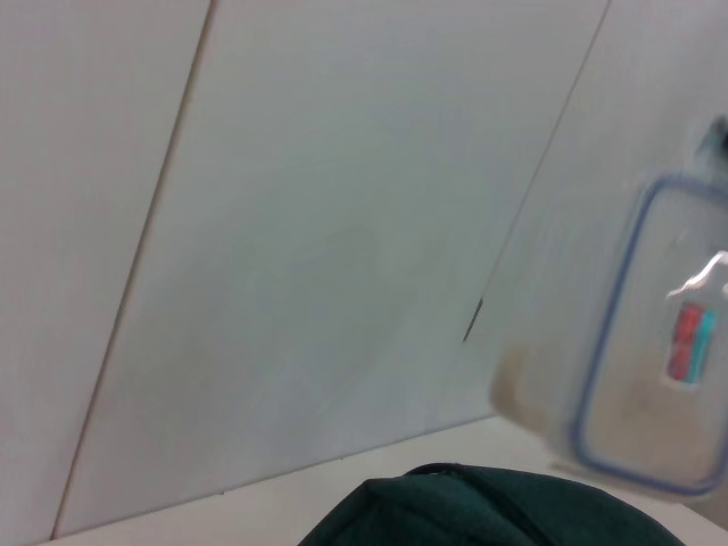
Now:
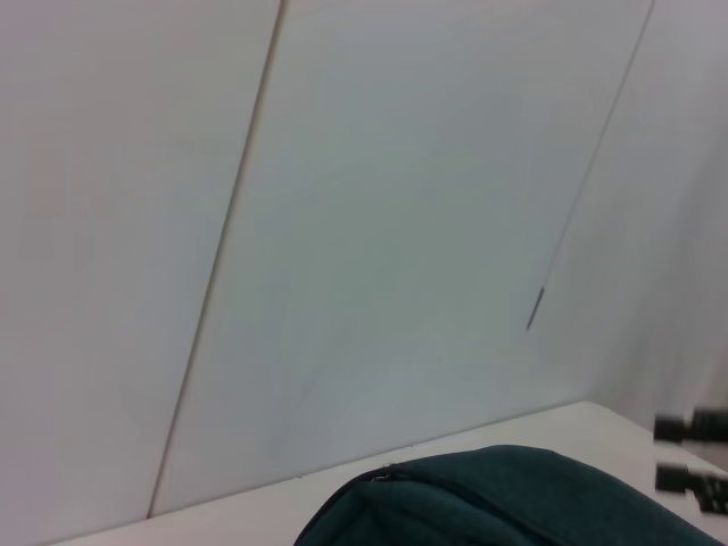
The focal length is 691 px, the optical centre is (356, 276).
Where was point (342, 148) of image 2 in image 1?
[278, 152]
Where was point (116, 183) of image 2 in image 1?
[17, 182]
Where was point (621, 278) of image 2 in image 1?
[559, 290]
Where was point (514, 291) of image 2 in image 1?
[453, 302]
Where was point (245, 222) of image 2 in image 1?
[167, 227]
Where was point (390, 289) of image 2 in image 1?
[325, 299]
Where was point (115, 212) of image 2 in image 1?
[15, 213]
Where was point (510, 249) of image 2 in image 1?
[450, 260]
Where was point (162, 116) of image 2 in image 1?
[73, 110]
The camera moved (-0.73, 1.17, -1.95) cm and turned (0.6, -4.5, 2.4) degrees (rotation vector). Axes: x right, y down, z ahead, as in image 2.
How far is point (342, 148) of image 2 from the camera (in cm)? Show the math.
Match in image 1: (278, 152)
Lens distortion: small
With the camera's turn undone = (278, 152) rotated by (-0.6, 4.5, -2.4) degrees = (328, 162)
Parallax in x = 328 − 342 = -14 px
Pixels from centre = 328 − 356 = -28 px
Depth = (focal length × move right − pixels from centre × move ahead) ÷ parallax = (691 × (-0.73) − (-28) × (-1.95)) ÷ (-14) = (-504.43 − 54.6) ÷ (-14) = -559.03 ÷ (-14) = 39.9 cm
